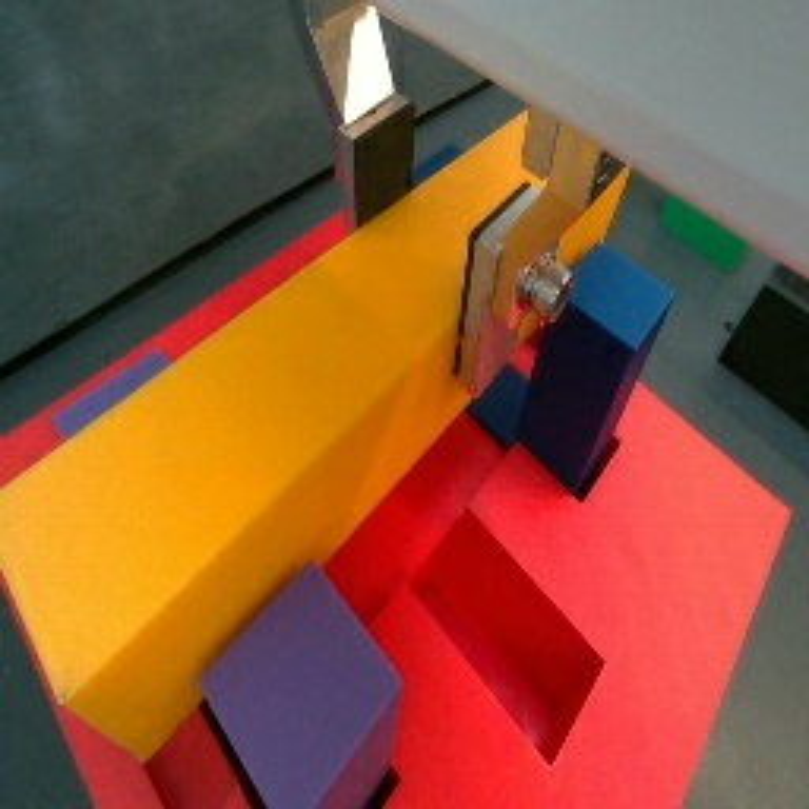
Which edge should a side-to-side scan start from, left or right, if the blue block at (589,364) is meant to come ahead of the long yellow-orange rectangular bar at (134,554)? -> right
A curtain drawn across the picture starting from the left side would cover which first, the blue block at (589,364) or the green block at (715,241)? -> the blue block
Suppose two grippers wait at opposite side edges of the image. Which one, left or right, has the shorter reach to the long yellow-orange rectangular bar at (134,554)? -> left
If the camera focused exactly on the green block at (715,241), would the long yellow-orange rectangular bar at (134,554) be blurred because it lies behind the focus or in front of the focus? -> in front of the focus
Working up from the photo's lower edge, would the blue block at (589,364) be met sooner than the long yellow-orange rectangular bar at (134,554)? -> no
